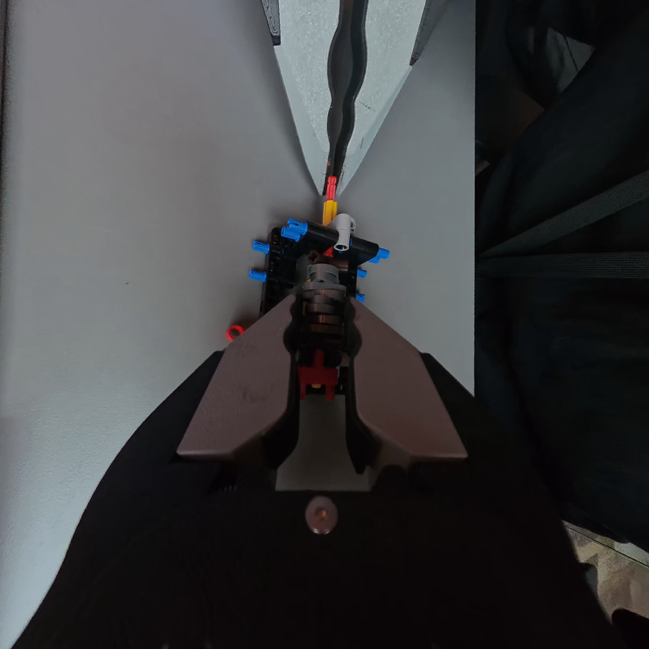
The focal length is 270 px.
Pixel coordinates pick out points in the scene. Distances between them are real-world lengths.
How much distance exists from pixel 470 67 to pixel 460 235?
6.55 inches

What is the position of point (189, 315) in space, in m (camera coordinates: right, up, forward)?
(-0.066, 0.004, 0.133)

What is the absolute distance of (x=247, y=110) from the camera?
153 mm

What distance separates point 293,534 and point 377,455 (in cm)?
2.9

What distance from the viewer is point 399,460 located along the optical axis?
0.210 ft

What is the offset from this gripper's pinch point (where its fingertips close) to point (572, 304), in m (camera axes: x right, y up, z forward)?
(0.172, -0.001, 0.036)

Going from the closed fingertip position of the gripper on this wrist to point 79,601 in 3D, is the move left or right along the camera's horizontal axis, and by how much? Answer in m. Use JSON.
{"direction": "left", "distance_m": 0.038}

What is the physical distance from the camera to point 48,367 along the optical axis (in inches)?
4.29

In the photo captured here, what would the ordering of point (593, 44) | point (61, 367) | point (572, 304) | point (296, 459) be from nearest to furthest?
point (61, 367), point (296, 459), point (572, 304), point (593, 44)

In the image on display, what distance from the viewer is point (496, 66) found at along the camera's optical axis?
0.352m

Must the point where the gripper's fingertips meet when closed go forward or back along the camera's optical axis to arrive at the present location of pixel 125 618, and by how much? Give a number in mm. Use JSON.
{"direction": "back", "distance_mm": 113}

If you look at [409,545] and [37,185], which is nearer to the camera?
[409,545]

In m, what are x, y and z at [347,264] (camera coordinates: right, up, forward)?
(0.012, 0.032, 0.142)

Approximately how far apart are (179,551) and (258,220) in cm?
14.4

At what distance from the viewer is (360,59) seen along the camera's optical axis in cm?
12.2

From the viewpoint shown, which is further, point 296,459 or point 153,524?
point 296,459

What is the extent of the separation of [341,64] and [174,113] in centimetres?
12.2

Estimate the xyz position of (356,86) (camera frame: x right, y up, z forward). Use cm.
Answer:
(1.4, 10.9, 12.5)

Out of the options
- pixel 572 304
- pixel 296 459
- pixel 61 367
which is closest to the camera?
pixel 61 367

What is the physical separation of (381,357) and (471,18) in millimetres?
363

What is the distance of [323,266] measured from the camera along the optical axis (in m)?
0.134

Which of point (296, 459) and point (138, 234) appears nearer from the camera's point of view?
point (138, 234)

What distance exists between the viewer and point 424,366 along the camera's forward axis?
3.48 inches

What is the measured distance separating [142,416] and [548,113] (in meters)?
0.347

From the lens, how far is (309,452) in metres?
0.157

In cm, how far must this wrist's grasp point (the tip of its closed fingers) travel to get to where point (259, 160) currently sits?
8.7

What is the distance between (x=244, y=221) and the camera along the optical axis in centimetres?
14.9
